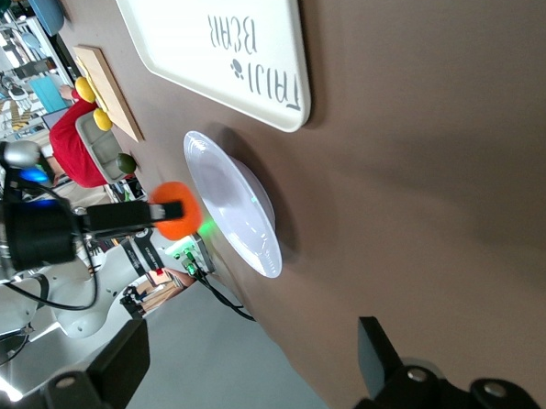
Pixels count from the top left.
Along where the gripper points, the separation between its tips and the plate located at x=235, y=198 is 34.5 cm.
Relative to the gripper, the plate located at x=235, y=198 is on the left.
